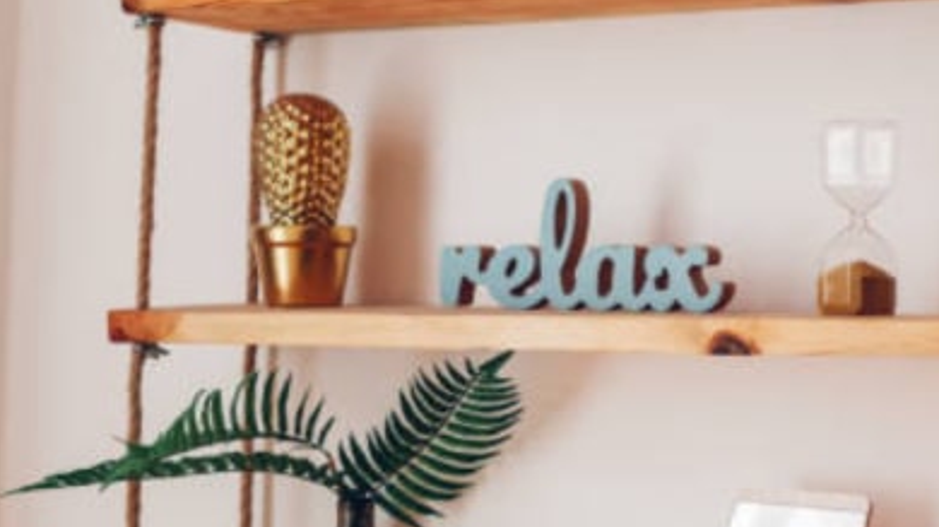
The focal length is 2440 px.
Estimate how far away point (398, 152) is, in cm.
218.7
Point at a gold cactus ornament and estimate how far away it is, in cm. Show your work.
Position in the image: (302, 200)
Edge pixels: (302, 95), (304, 304)
Size in pixels = √((304 - 302)² + (304 - 95)²) = 209 px
Physical size ≈ 17.8 cm
Depth = focal length × physical size / size in pixels = 2440 × 17.8 / 209 = 207.8 cm
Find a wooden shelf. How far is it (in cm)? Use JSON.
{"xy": [831, 335], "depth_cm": 180.7}
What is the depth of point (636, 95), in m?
2.085
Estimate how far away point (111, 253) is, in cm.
231.4
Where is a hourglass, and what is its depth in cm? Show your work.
Position in the image: (858, 239)
Edge pixels: (855, 314), (860, 121)
Size in pixels = √((860 - 855)² + (314 - 121)²) = 193 px
Physical size ≈ 14.6 cm
Depth = focal length × physical size / size in pixels = 2440 × 14.6 / 193 = 184.6 cm
